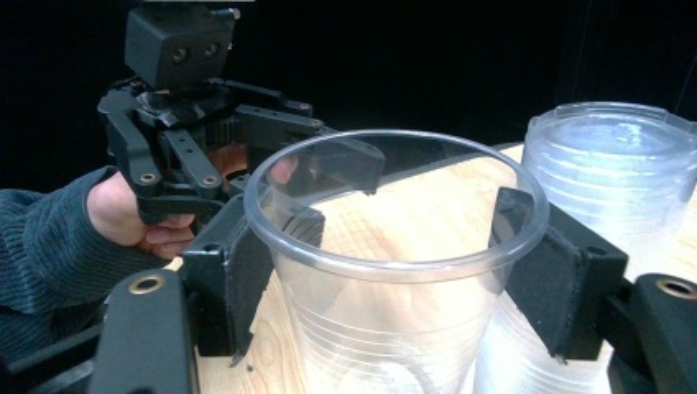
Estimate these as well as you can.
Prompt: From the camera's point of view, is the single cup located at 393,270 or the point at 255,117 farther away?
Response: The point at 255,117

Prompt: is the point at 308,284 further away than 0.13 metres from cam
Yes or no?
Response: No

